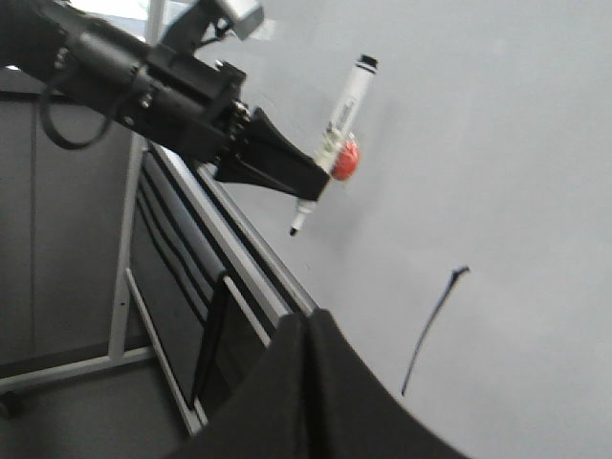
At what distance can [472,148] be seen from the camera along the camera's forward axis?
30.2 centimetres

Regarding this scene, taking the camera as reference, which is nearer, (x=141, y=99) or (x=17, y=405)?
(x=141, y=99)

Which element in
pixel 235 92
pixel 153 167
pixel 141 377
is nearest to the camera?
pixel 235 92

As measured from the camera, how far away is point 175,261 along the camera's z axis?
2.543 ft

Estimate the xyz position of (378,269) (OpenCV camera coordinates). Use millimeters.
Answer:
(56, 41, 383)

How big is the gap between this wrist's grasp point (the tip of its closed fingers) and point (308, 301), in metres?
0.355

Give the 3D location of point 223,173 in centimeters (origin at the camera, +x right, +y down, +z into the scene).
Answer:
(-5.5, -2.9, 29.5)

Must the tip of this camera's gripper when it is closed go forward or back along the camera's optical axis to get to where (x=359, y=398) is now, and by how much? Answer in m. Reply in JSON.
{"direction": "back", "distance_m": 0.042}

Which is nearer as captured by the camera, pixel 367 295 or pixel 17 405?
pixel 367 295

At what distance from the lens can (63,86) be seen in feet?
0.921

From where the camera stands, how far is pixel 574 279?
25.6 cm

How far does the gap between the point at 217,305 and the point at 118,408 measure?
714 mm

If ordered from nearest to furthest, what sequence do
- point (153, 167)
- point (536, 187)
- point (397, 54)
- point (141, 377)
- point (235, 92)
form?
point (536, 187) < point (235, 92) < point (397, 54) < point (153, 167) < point (141, 377)

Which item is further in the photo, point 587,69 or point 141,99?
point 141,99

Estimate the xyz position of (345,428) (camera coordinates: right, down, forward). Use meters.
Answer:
(0.005, 0.030, 0.067)

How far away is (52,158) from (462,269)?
825 millimetres

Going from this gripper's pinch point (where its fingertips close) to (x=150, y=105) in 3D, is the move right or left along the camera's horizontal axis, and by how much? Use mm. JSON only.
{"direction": "left", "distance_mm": 96}

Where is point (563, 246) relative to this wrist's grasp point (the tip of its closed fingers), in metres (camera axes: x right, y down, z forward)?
(0.139, -0.017, 0.142)

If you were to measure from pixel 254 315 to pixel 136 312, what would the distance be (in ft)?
2.396

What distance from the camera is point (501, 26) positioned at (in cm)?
28.1

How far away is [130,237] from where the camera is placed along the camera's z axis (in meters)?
1.021

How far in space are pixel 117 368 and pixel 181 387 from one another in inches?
22.47

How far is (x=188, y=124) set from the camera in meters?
0.275

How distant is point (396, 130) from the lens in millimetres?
356

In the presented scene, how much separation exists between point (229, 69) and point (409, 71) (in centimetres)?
13.1

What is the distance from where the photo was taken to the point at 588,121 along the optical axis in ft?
0.804

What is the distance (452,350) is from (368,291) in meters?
0.089
